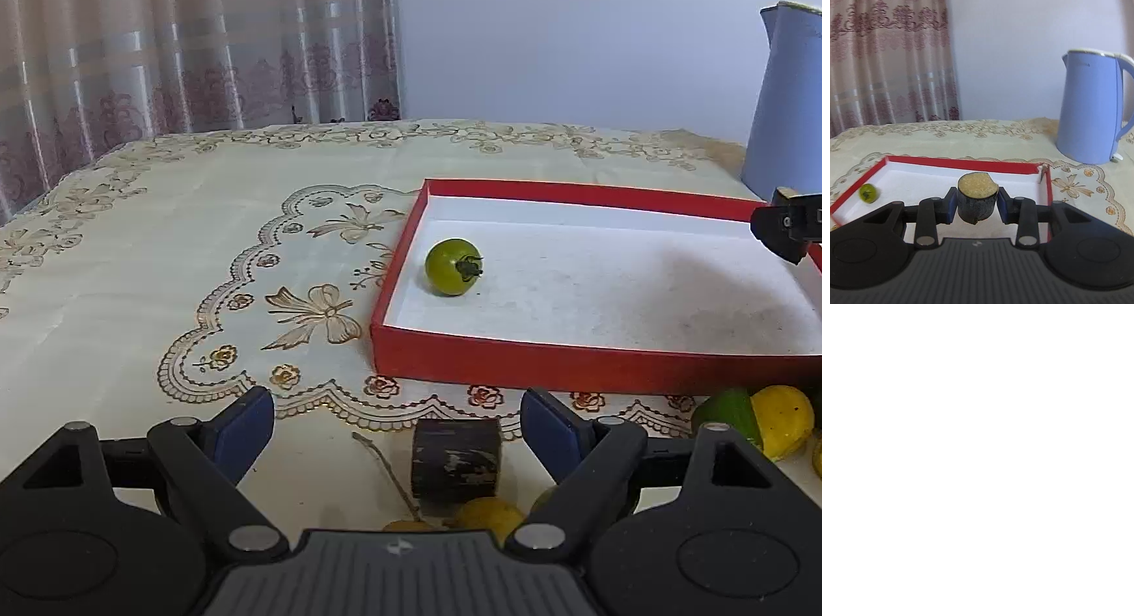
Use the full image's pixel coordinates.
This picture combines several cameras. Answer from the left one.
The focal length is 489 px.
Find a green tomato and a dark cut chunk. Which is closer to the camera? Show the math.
Green tomato: pixel (453, 267), depth ≈ 28.4 cm
Dark cut chunk: pixel (456, 463), depth ≈ 17.0 cm
Compare the depths: 17.0 < 28.4
Closer to the camera: dark cut chunk
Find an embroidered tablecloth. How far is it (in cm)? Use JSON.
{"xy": [143, 262], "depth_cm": 36.3}
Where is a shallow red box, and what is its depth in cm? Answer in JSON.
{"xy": [617, 363], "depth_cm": 21.1}
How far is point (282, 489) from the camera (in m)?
0.192
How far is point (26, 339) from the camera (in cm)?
28.0
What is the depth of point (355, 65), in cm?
124.7
